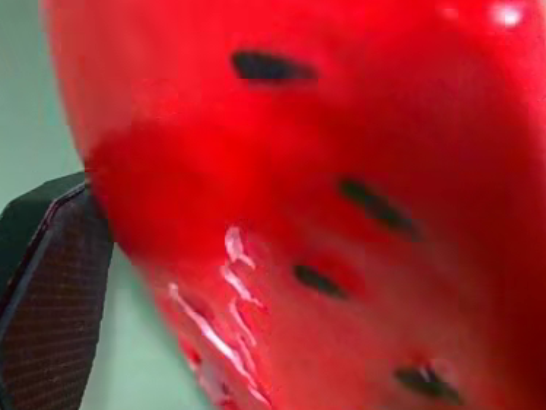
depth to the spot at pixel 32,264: 67 mm
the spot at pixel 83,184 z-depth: 80 mm
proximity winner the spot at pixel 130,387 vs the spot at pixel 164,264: The spot at pixel 164,264
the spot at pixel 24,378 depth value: 65 mm
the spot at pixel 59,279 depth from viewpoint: 72 mm
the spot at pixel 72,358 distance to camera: 77 mm
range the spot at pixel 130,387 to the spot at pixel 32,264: 48 mm
